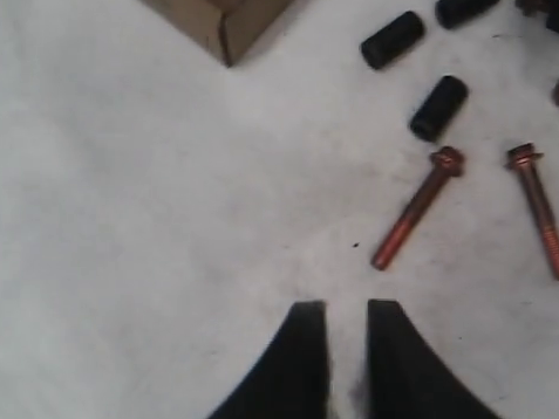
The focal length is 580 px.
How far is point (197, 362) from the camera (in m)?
0.280
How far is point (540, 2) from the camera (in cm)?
31.7
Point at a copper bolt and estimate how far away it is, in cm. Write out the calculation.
Position in the image: (448, 160)
Endpoints: (387, 268), (455, 149)
Size in pixels = sqrt((455 - 387)^2 + (268 - 149)^2) = 137 px
True size ≈ 7.0 cm
Depth = focal length * true size / size in pixels = 580 * 7.0 / 137 = 29.6 cm
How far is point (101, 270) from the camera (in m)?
0.286
